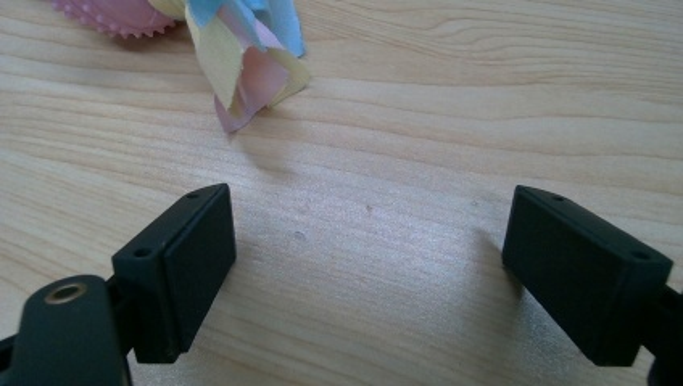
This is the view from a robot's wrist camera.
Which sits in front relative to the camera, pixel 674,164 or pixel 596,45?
pixel 674,164

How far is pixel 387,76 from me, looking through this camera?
~13.3 cm

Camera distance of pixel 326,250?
~10.1 cm

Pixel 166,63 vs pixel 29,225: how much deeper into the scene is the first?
~3.1 cm

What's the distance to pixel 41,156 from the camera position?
~11.6 cm

